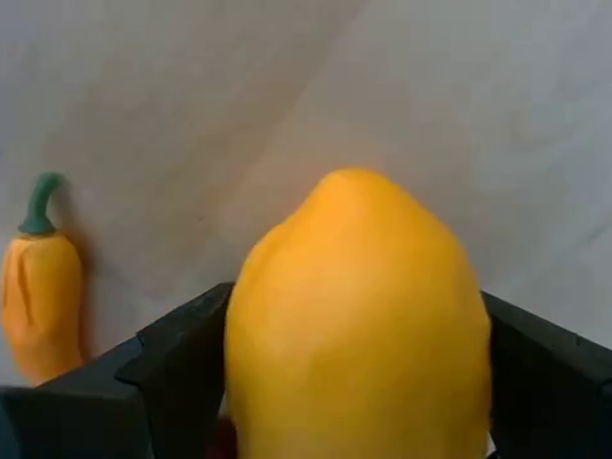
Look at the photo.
**Compute the depth of the small orange pepper at (41, 300) in camera coordinates. Measure in centimetres. Use a full sentence.**
The small orange pepper at (41, 300) sits 8.9 cm from the camera.

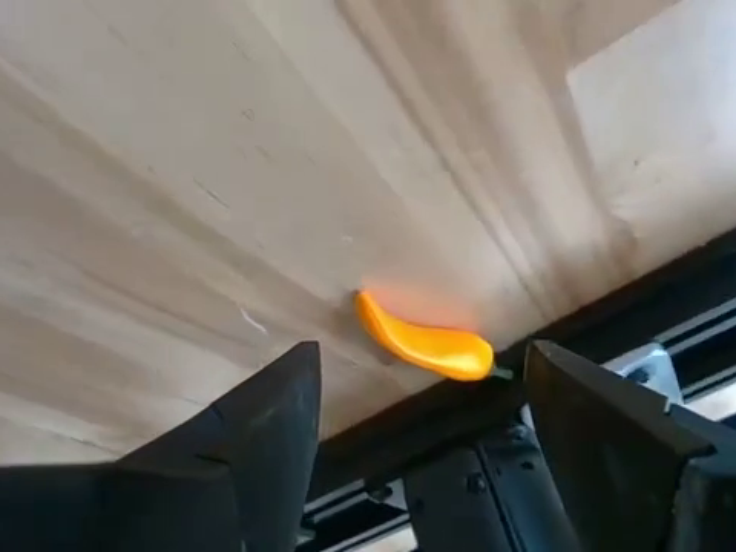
**Compute the depth of the orange pepper at (422, 341) in camera coordinates. Measure in centimetres. Use a full sentence.**
The orange pepper at (422, 341) sits 15.8 cm from the camera.

